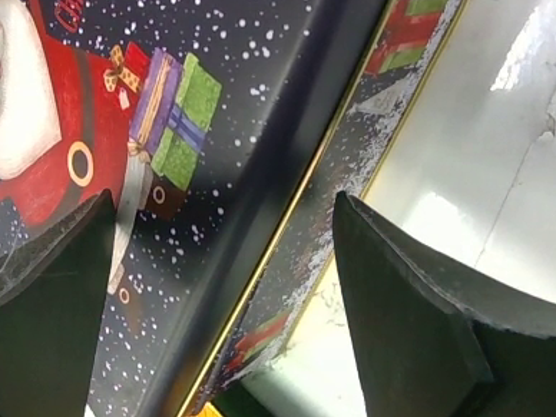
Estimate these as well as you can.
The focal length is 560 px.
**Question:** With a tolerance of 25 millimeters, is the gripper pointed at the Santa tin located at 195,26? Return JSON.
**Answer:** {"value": false}

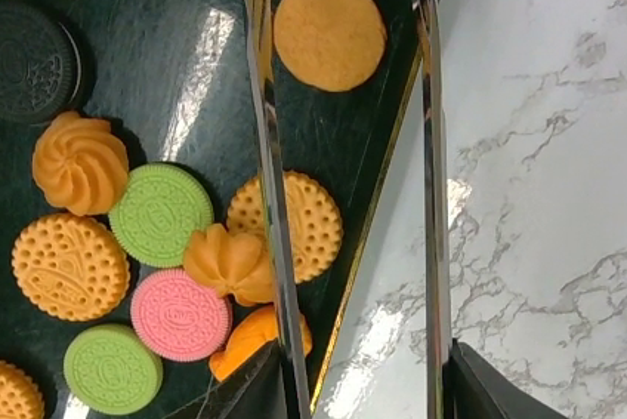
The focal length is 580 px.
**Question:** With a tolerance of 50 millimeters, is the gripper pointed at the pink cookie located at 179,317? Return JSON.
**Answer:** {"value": false}

